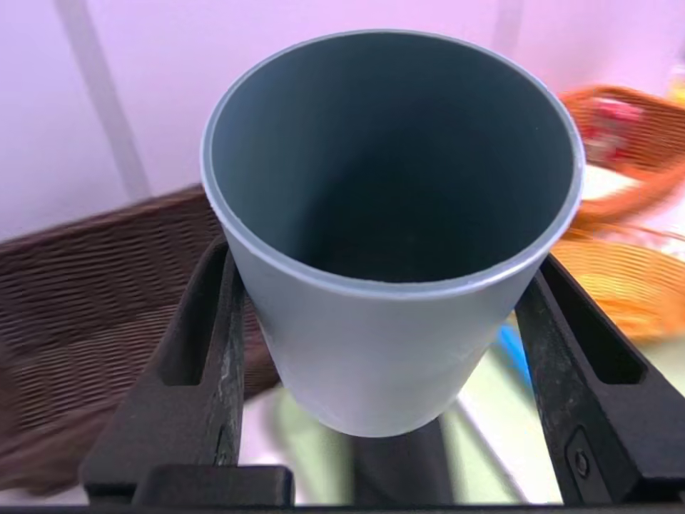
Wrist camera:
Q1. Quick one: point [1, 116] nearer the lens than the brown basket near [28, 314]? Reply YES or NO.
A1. YES

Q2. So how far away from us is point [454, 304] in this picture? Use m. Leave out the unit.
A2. 0.073

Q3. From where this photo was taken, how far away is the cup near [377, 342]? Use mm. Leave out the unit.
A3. 82

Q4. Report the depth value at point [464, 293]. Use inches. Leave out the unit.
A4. 2.8

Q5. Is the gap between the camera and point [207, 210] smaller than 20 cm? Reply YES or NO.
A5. NO

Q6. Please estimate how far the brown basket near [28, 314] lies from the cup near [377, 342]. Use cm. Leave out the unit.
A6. 39.8

